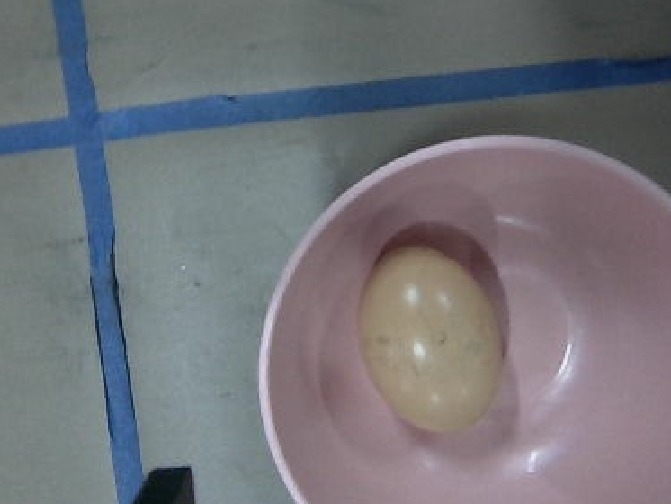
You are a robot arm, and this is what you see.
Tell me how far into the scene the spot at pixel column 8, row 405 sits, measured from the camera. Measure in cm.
30.4 cm
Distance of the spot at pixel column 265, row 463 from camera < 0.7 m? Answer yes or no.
yes
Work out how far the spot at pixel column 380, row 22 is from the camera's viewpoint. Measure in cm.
26.9 cm
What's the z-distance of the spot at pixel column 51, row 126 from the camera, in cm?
28.6 cm
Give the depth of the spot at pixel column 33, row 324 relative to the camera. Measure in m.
0.298 m
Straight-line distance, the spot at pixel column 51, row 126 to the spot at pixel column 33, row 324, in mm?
69 mm
